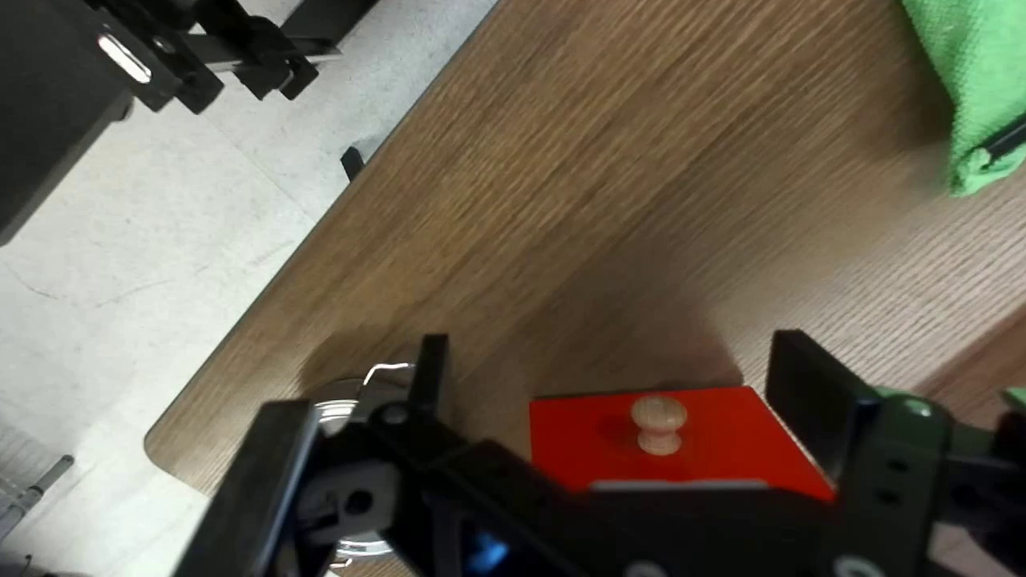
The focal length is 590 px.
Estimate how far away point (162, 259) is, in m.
1.073
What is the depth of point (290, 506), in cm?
8.9
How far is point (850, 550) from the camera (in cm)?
7.2
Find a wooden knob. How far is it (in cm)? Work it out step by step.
Location: (657, 411)
Opposite edges: (632, 419), (678, 429)
Size in the image = sqrt((678 - 632)^2 + (429 - 419)^2) = 47 px
Physical size: about 2.2 cm
Depth = focal length * physical size / size in the image = 590 * 2.2 / 47 = 27.6 cm
